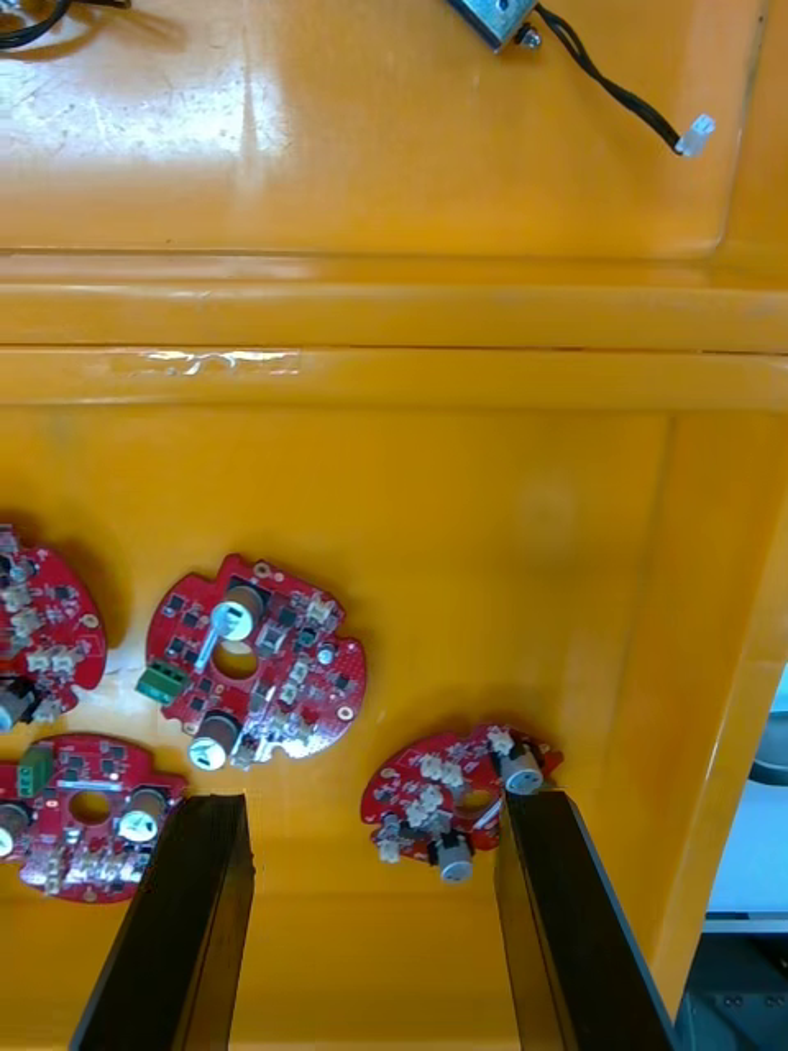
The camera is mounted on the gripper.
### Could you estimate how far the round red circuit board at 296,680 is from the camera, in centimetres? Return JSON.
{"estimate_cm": 25.6}

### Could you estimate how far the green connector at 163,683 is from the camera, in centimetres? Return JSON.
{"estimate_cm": 25.7}

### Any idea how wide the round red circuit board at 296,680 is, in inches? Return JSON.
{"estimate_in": 3.2}

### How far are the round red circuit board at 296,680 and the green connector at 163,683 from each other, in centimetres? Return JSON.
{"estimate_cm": 5.3}

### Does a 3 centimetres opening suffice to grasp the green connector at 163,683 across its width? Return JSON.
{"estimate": true}

